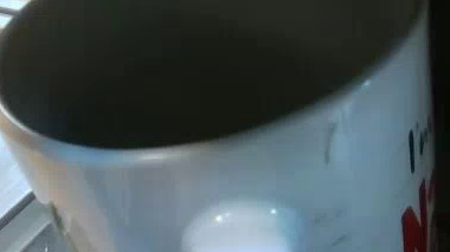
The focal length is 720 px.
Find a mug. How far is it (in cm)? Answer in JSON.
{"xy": [211, 96], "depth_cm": 18.2}
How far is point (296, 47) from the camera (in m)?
0.173
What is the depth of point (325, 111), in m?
0.104
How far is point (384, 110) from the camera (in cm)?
11.2
